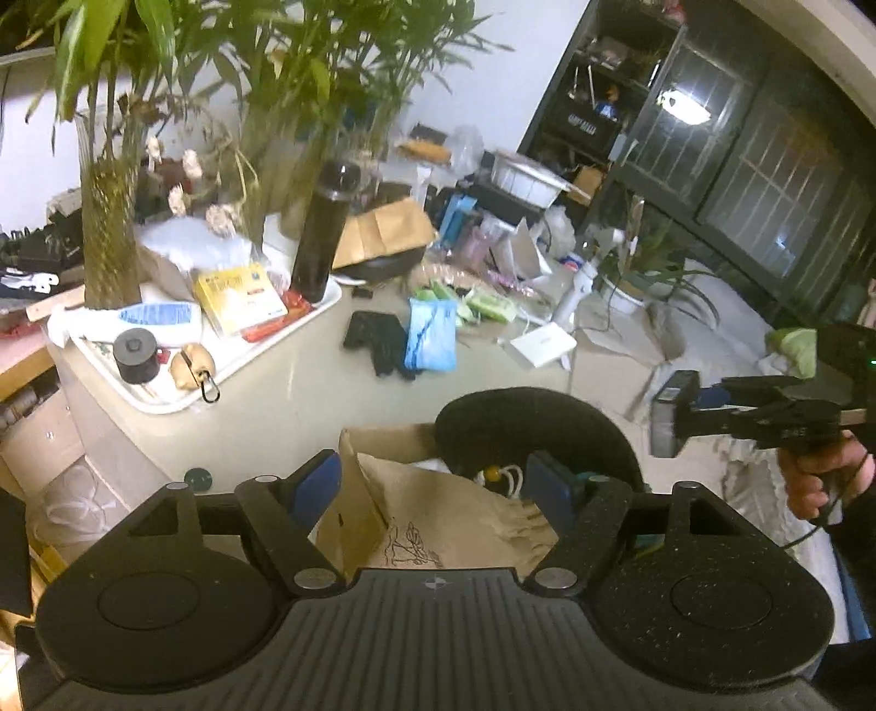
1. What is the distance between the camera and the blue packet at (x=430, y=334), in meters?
about 0.620 m
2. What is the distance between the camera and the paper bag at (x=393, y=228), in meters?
about 0.711 m
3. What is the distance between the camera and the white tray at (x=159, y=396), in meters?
about 0.382 m
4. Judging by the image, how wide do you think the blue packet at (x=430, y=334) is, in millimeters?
about 73 mm
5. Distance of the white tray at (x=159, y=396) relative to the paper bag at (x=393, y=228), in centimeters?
about 49.6 cm
